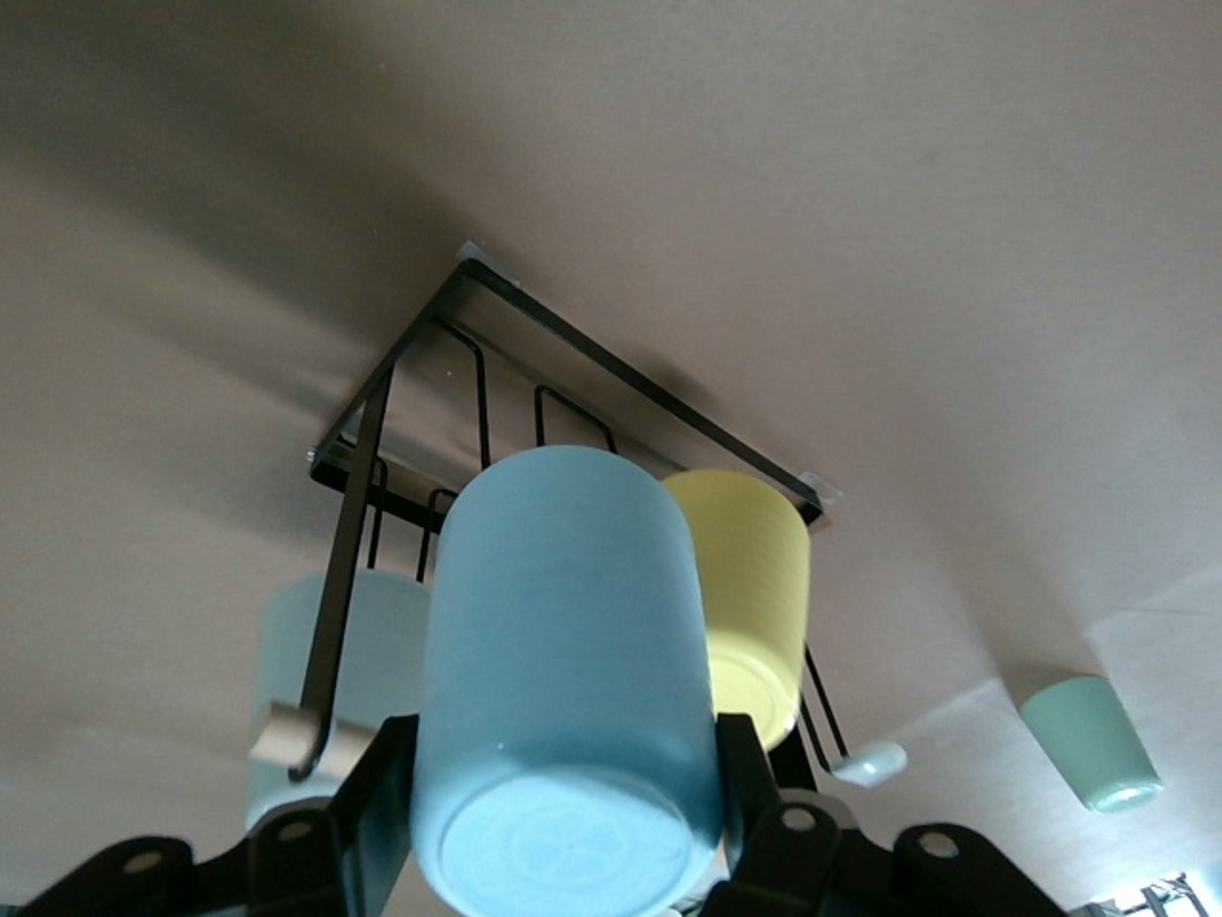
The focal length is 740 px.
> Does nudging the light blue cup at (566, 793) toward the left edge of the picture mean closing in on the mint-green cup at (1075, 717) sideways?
No
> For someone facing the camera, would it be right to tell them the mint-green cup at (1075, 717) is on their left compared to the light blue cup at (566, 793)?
Yes
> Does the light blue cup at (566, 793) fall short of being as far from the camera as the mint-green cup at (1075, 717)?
Yes
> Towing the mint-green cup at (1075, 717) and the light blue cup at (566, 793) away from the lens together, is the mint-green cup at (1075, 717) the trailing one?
No
